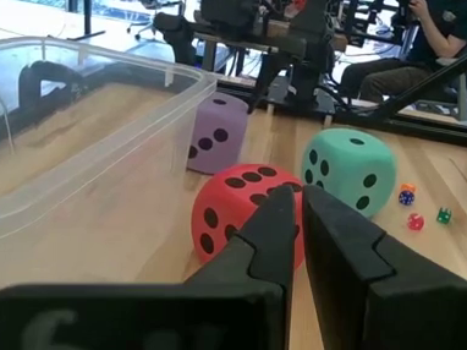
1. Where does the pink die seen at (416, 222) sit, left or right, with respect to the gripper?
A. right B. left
A
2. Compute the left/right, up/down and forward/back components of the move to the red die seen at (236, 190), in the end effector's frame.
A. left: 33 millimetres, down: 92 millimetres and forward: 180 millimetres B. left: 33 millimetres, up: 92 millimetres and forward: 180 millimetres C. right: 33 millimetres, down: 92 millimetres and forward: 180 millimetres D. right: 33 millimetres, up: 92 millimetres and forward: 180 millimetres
A
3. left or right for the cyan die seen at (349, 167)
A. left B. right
B
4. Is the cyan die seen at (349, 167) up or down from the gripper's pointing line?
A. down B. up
A
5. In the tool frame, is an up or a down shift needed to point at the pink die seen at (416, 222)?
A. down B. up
A
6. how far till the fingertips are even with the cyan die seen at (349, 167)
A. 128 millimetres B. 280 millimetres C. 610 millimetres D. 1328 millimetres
B
